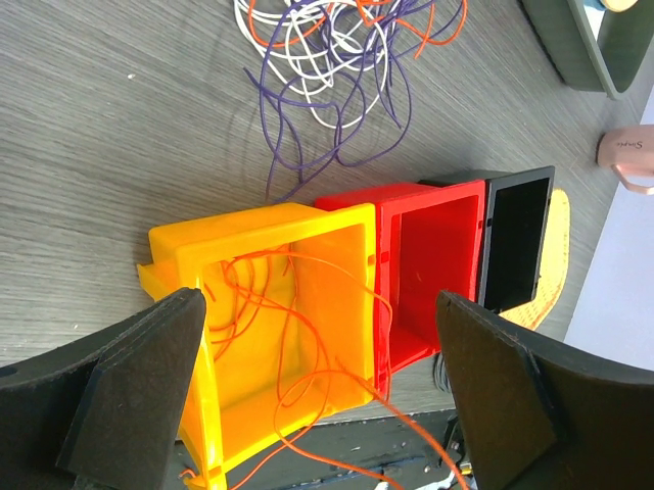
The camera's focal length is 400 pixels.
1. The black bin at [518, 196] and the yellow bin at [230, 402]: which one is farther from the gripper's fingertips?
The black bin.
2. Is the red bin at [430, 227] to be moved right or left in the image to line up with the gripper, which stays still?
Left.
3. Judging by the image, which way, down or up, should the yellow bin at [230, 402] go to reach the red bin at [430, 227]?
Up.
